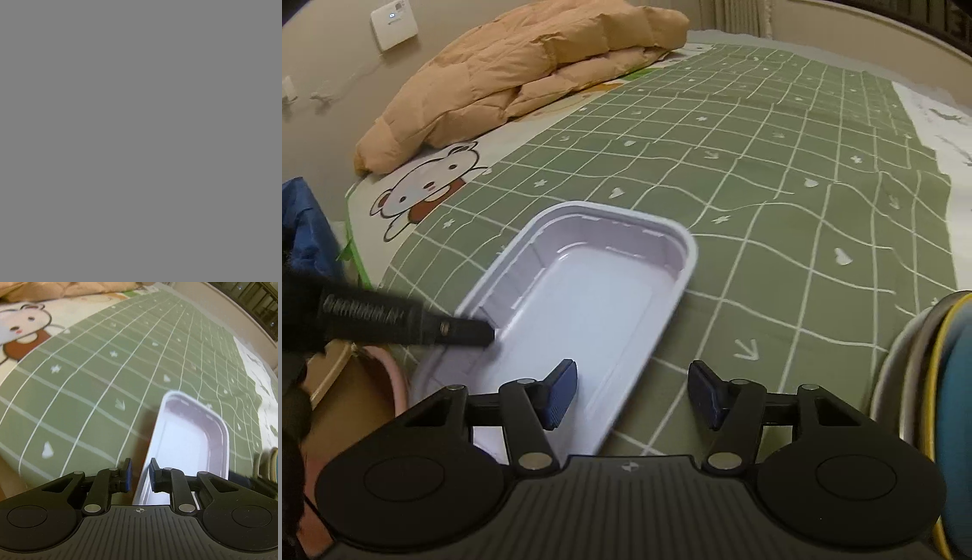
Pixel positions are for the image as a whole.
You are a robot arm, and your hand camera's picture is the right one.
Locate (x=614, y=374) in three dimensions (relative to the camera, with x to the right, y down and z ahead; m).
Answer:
(-0.008, 0.041, 0.153)

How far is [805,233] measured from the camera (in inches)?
8.39

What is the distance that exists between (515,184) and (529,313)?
0.21 metres

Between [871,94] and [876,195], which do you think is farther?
[871,94]

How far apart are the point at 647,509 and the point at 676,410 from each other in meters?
0.12

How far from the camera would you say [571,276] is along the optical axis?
191mm

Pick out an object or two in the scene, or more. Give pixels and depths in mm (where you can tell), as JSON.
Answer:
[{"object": "orange quilt", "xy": [524, 77], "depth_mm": 463}, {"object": "tray", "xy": [593, 311], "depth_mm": 175}, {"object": "pink basin", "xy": [390, 380]}]

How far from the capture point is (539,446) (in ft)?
0.20

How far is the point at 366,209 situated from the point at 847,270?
2.227ft

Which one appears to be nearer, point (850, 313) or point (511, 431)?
point (511, 431)

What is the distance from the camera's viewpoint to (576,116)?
43.6 centimetres

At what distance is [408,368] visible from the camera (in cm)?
19.6

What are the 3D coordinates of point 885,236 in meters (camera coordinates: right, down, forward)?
(0.212, -0.045, 0.204)

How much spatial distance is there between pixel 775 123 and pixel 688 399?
36.3cm

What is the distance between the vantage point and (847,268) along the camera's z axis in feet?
0.62

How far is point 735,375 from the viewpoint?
162mm

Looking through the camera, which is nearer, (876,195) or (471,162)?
(876,195)

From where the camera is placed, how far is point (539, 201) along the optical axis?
0.29 meters
